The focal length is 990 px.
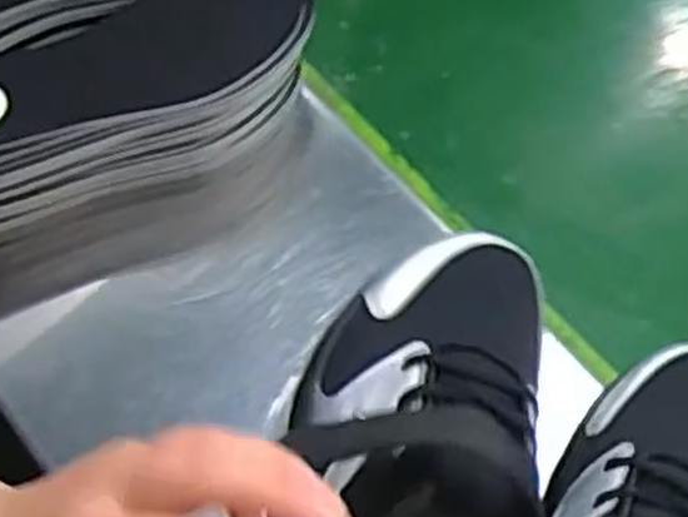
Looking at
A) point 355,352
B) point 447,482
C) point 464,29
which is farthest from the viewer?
point 464,29

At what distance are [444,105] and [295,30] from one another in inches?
5.49

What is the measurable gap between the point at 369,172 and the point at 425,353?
0.557 ft

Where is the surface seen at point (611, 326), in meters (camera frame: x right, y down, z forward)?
(0.144, 0.037, 0.535)

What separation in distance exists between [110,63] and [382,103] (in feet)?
0.598

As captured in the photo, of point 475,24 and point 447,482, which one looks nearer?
point 447,482

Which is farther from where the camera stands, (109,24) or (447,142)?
(447,142)

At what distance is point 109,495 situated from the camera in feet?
0.967

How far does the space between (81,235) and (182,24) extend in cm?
12.2

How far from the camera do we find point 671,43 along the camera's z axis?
2.125 ft

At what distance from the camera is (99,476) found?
0.995ft

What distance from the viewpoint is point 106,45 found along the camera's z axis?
0.484 m

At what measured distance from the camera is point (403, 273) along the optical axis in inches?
17.12

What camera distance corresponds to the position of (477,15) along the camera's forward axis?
0.645 metres

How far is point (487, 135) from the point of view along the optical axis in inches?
23.32

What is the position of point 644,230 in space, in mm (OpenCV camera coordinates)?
(172, -16, 568)

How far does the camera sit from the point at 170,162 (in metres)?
0.509

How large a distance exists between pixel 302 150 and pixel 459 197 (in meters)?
0.096

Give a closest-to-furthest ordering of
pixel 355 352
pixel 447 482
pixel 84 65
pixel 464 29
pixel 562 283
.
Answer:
1. pixel 447 482
2. pixel 355 352
3. pixel 84 65
4. pixel 562 283
5. pixel 464 29

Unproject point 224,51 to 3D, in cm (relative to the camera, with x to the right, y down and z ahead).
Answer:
(-5.8, -10.0, 48.3)

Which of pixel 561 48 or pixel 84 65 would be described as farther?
pixel 561 48

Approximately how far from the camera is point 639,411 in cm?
41.3

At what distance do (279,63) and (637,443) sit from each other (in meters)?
0.252
